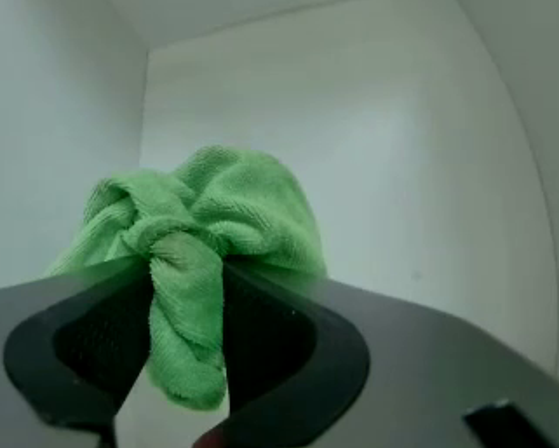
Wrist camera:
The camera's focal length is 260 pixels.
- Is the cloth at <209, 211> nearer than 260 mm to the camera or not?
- Yep.
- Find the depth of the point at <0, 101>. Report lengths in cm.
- Approximately 7.1 cm.
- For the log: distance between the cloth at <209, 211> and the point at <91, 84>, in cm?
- Approximately 13.5 cm.
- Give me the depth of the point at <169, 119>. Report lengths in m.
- Approximately 0.196 m.
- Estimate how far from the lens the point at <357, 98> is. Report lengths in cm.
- Approximately 18.5 cm.
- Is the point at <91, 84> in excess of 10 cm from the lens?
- Yep.
